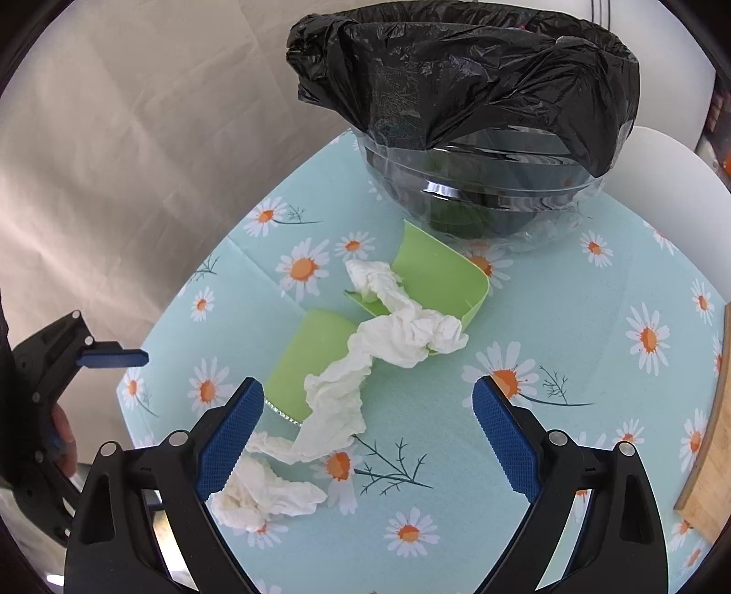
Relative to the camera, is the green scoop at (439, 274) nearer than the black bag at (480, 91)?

no

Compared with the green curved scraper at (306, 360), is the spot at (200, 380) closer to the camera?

no

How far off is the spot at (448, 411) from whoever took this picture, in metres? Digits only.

0.179

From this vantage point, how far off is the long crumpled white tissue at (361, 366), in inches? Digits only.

6.2

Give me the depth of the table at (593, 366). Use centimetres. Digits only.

16.0

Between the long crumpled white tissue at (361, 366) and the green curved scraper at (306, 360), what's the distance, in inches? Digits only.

2.0

